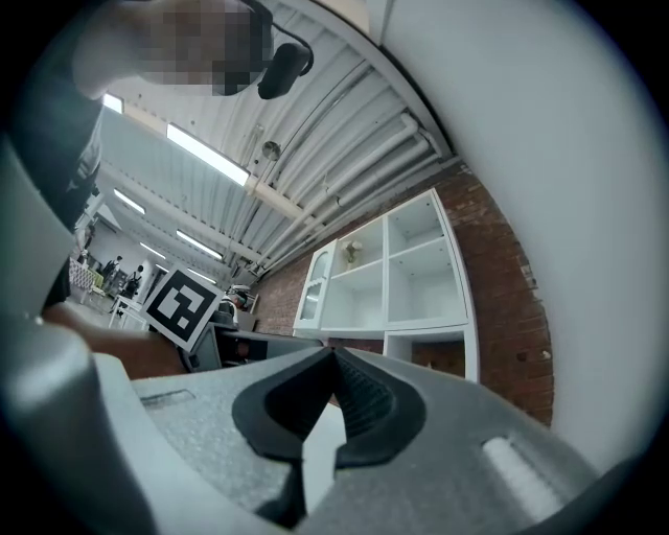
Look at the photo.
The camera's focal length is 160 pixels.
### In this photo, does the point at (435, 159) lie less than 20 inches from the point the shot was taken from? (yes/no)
no

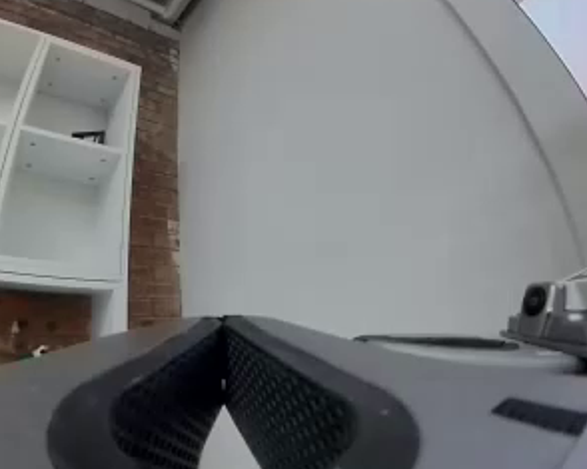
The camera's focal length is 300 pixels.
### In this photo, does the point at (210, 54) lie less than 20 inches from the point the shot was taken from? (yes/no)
no

